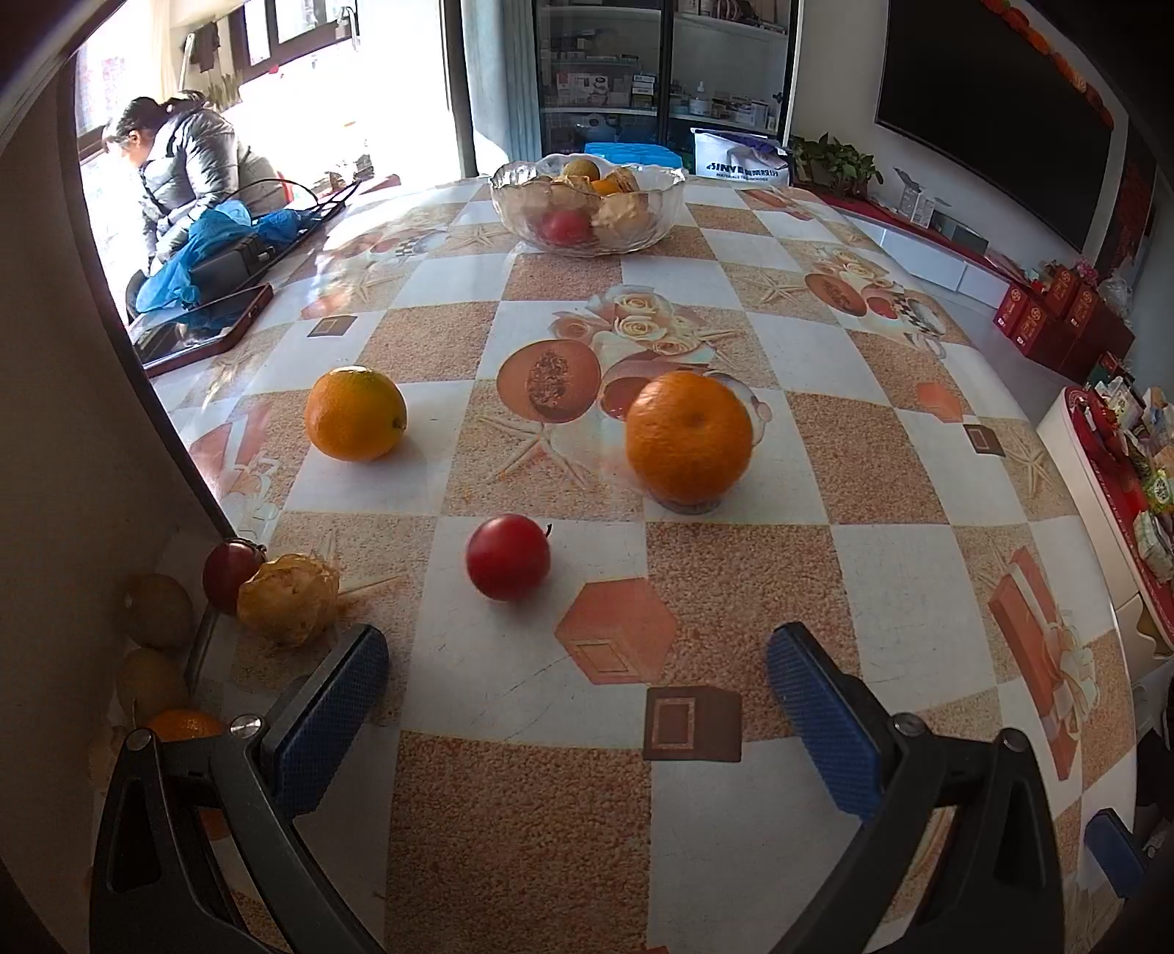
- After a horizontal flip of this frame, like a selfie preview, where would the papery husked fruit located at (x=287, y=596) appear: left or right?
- Right.
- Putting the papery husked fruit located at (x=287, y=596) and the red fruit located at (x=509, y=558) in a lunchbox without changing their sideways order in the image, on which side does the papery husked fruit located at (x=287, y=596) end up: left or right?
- Left.
